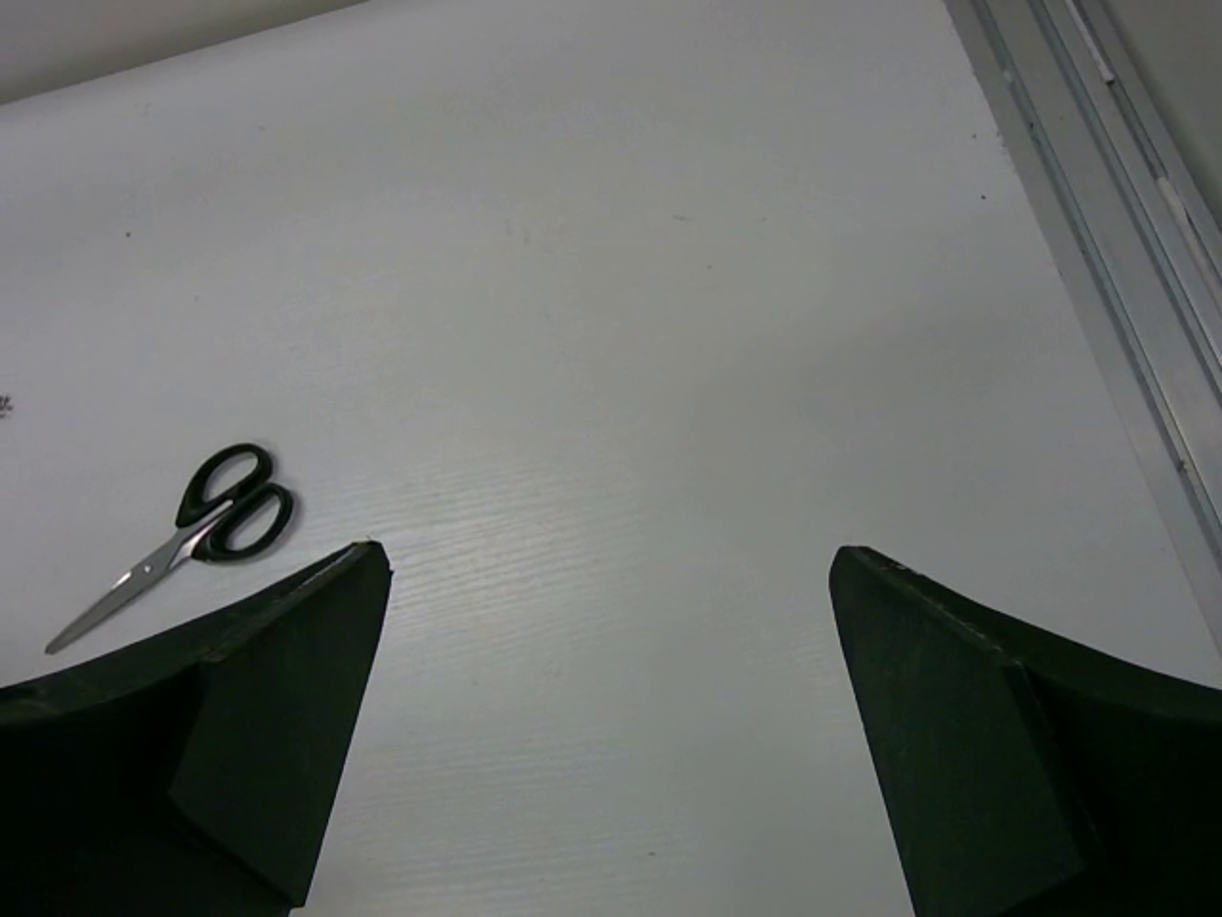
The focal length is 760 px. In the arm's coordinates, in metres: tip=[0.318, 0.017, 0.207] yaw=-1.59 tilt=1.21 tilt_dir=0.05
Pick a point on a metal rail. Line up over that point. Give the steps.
Metal rail: pixel (1119, 213)
Where the gripper would land: (689, 655)
Gap right in the picture ≈ 0.229 m
Gap up in the picture ≈ 0.217 m
Picture right, in the arm's axes = (cos(yaw), sin(yaw)) = (cos(-1.59), sin(-1.59)) = (-0.019, -1.000)
Picture up, in the arm's axes = (-sin(yaw), cos(yaw)) = (1.000, -0.019)
Move = gap right · picture right + gap up · picture up = 0.229 · (-0.019, -1.000) + 0.217 · (1.000, -0.019) = (0.213, -0.233) m
Target = tip + move = (0.318, 0.017) + (0.213, -0.233) = (0.531, -0.216) m
Distance to move = √(0.213² + (-0.233)²) = 0.316 m
Lined up to begin with (within 0.02 m)? 0.316 ≥ 0.02, so no
